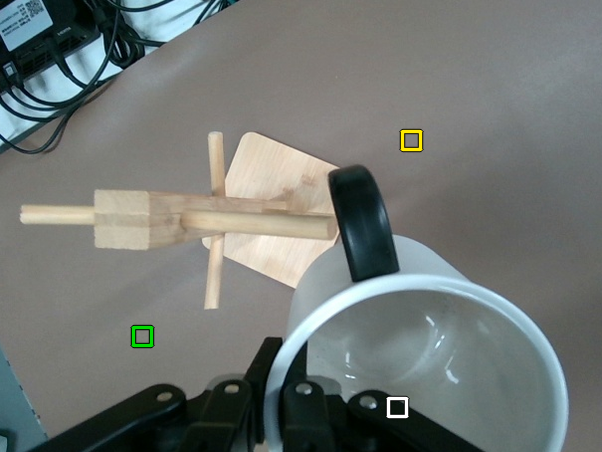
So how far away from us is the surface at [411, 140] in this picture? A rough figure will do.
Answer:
It's 472 mm away.
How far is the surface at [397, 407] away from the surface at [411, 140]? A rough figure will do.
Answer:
Somewhere around 412 mm.
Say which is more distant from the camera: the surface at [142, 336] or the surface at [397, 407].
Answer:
The surface at [142, 336] is more distant.
